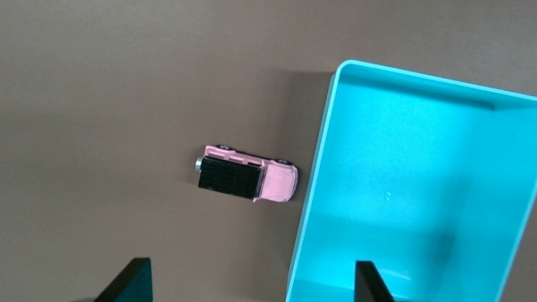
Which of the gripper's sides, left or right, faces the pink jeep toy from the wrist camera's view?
Left.
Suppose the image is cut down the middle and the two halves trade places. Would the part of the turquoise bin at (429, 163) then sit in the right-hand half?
No.
